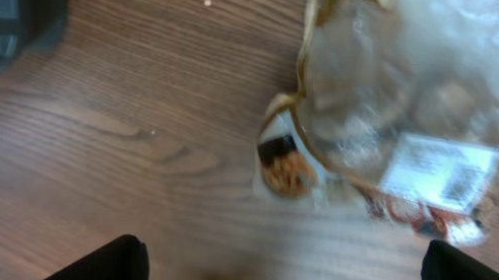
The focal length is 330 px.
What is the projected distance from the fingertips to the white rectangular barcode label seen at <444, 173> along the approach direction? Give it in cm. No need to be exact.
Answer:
7 centimeters
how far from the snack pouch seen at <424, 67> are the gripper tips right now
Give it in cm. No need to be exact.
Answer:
13 centimeters
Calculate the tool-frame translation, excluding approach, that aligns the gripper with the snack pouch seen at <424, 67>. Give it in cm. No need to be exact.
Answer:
right by 8 centimeters, up by 3 centimeters
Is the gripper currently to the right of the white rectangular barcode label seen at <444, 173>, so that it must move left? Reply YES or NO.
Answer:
NO
